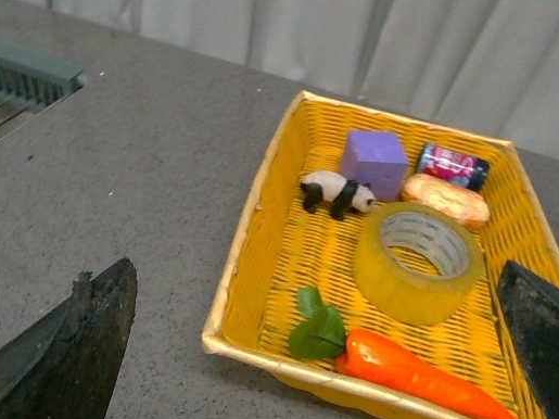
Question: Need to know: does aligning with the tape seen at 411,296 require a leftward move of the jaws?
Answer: No.

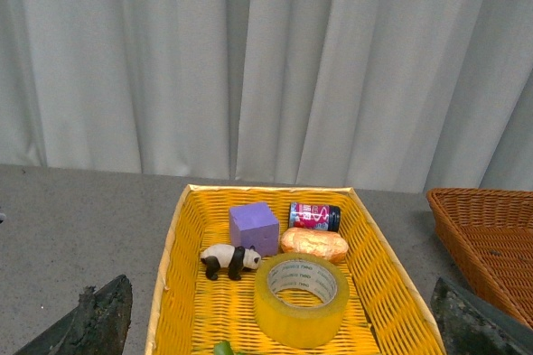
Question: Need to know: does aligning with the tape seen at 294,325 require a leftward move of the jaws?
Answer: No.

